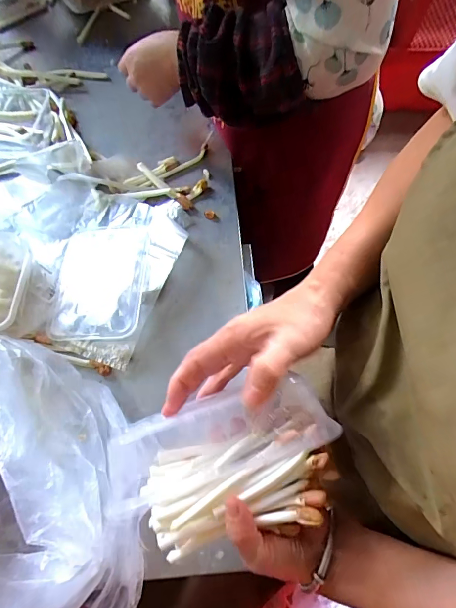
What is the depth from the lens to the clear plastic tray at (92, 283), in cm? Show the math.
Edge pixels: (98, 229), (98, 340)
Physical span across the line of sight ~ 14.0 cm
Span in pixels = 340 - 229 = 111 px
Focal length ~ 380 px
Distance = focal length * physical span / span in pixels = 380 * 14.0 / 111 = 47.9 cm
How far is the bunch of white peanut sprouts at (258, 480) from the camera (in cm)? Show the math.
Edge pixels: (141, 491), (316, 448)
Physical span across the line of sight ~ 13.7 cm
Span in pixels = sqrt((316 - 141)**2 + (491 - 448)**2) = 180 px
Distance = focal length * physical span / span in pixels = 380 * 13.7 / 180 = 28.9 cm
